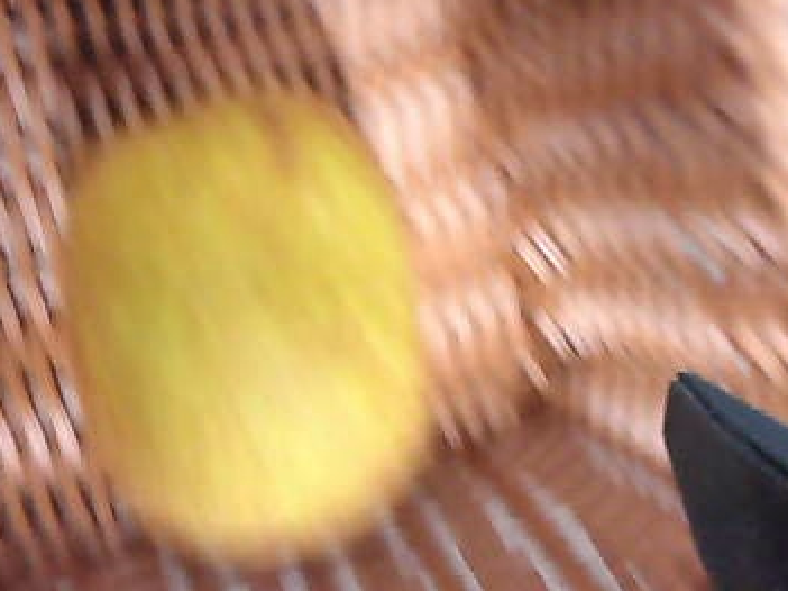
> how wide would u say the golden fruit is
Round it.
5cm
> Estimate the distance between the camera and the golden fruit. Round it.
14cm
